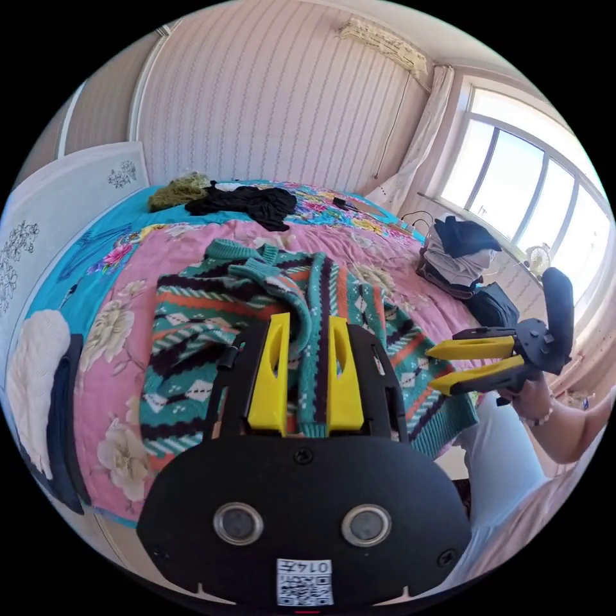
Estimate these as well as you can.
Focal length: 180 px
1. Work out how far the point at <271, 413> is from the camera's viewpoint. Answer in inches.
That's 2.5 inches.
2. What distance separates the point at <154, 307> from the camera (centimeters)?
I'd estimate 29.5 centimeters.
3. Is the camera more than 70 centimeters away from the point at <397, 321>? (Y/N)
N
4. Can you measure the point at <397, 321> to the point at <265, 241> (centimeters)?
About 45.4 centimeters.
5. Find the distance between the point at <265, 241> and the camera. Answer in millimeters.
The depth is 543 millimeters.
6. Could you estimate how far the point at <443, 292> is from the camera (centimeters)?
62.9 centimeters.
